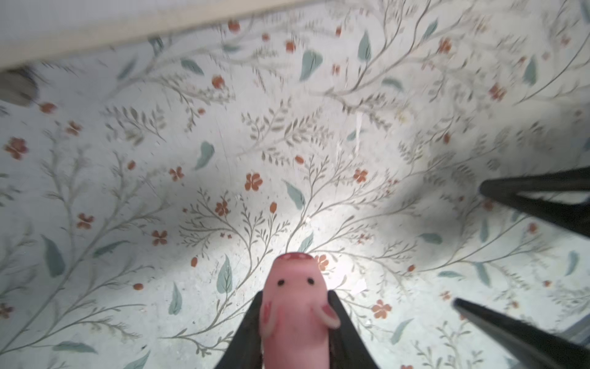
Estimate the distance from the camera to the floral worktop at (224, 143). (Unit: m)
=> 0.193 m
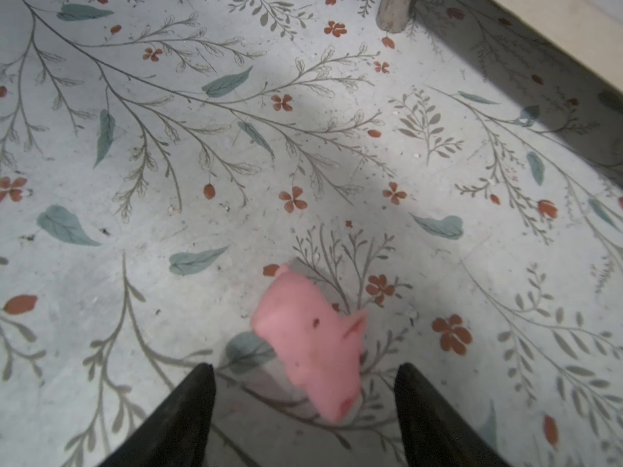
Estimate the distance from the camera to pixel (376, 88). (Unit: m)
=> 0.169 m
